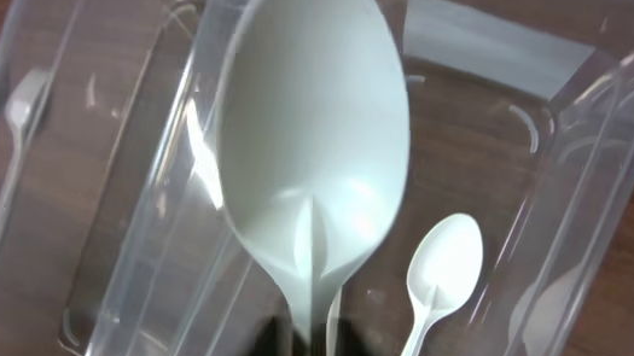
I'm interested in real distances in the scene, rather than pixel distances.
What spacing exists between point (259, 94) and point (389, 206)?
37 mm

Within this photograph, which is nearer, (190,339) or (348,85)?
(348,85)

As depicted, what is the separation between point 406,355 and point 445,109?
0.504ft

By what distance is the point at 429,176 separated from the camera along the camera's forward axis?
247 mm

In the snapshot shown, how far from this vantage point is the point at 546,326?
21.9cm

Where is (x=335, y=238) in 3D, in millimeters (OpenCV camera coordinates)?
(4, 13, 86)

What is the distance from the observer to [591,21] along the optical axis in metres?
0.24

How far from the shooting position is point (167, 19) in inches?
12.52

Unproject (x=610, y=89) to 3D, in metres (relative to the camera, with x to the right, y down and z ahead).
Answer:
(0.171, -0.051, 0.232)

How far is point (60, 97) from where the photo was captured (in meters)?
0.33

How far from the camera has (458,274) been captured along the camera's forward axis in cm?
22.0

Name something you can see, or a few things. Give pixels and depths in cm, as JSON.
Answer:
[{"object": "white spoon", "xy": [313, 157], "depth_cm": 8.5}]

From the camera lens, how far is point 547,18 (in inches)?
9.73

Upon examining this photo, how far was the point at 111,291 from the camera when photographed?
291 millimetres

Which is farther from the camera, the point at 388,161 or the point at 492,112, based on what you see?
the point at 492,112

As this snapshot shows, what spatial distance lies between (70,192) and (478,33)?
0.32m

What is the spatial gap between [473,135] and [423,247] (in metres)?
0.08

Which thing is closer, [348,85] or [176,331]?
[348,85]
